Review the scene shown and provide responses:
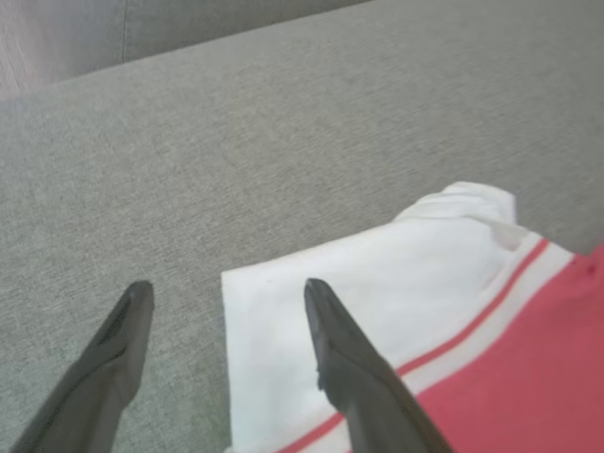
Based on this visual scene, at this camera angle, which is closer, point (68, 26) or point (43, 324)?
point (43, 324)

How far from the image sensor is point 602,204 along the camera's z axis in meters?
0.217

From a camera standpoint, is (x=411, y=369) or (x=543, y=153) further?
(x=543, y=153)

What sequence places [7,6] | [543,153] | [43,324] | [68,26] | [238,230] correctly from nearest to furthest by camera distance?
[43,324]
[238,230]
[543,153]
[68,26]
[7,6]

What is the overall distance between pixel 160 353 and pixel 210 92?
5.06 inches

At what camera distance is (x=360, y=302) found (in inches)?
5.63

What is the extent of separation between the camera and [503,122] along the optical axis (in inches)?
8.83

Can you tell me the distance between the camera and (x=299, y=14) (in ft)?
1.145

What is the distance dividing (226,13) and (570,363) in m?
0.313

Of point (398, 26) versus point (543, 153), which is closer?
point (543, 153)

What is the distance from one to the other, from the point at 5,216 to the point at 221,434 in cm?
12.1

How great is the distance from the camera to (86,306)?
128 millimetres

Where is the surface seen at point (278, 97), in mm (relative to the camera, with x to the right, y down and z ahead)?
(-12, -64, 198)

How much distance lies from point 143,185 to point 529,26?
0.265 metres

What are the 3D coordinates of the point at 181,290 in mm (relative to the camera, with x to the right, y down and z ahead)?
(-46, 25, 140)

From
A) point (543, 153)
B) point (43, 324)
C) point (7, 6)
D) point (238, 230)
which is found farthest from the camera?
point (7, 6)

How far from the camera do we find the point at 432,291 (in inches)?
5.87

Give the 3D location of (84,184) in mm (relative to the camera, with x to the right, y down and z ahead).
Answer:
(-92, -19, 150)

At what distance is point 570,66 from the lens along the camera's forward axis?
26.4cm

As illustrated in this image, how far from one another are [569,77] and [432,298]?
191mm

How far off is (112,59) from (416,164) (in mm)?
265

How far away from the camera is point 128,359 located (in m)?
0.072

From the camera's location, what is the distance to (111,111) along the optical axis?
0.172m
